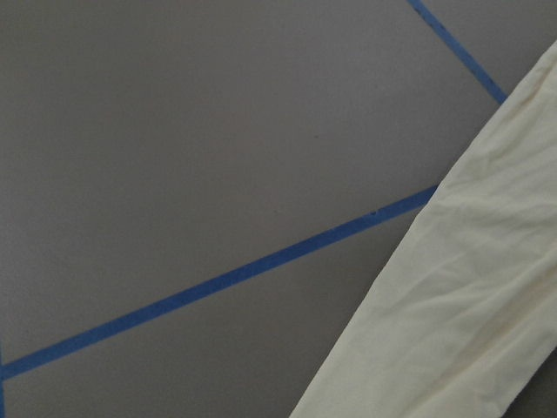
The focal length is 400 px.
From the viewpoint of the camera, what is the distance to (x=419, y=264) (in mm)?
260

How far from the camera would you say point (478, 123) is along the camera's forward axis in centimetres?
30.5

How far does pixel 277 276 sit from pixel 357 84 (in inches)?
6.82

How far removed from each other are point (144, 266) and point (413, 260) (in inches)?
7.14

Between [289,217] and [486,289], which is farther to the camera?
[289,217]

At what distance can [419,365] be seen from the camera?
233mm

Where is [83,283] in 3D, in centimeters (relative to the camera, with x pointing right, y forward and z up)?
(-13.4, 27.9, -5.0)

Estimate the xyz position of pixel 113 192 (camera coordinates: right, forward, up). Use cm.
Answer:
(-12.6, 30.9, 1.4)

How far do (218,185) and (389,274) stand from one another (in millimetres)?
137

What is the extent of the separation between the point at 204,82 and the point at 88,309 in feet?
0.671

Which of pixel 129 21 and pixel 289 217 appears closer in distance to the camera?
pixel 289 217

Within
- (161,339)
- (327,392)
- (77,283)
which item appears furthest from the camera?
(77,283)

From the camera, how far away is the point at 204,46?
37.0 centimetres

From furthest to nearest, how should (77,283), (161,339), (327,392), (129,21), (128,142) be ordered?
1. (129,21)
2. (128,142)
3. (77,283)
4. (161,339)
5. (327,392)

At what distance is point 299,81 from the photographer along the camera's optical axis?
34.0 cm

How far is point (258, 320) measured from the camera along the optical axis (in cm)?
25.6

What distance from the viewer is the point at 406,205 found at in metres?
0.282

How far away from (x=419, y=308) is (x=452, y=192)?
0.086m

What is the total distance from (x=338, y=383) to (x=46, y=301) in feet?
0.659

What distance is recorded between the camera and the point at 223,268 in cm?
27.4

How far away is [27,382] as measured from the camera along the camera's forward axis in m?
0.253

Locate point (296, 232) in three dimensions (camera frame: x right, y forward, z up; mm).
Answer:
(12, 280, -15)

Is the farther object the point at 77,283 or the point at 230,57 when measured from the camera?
the point at 230,57
